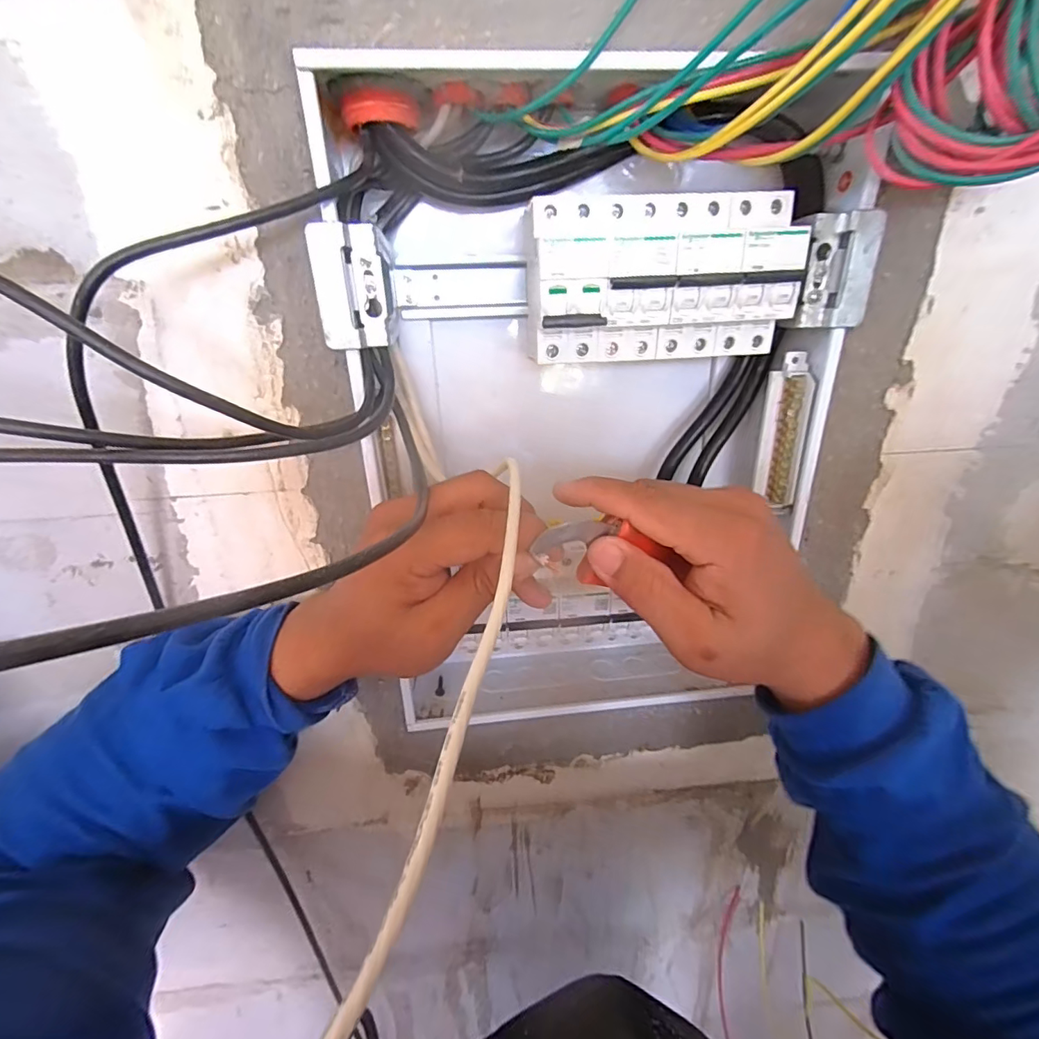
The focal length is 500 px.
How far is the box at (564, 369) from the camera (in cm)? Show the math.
Endpoints: (582, 51), (582, 713)
True size ≈ 44.9 cm
Size in the image = 713 - 51 = 662 px
Distance = focal length × true size / size in the image = 500 × 44.9 / 662 = 33.9 cm
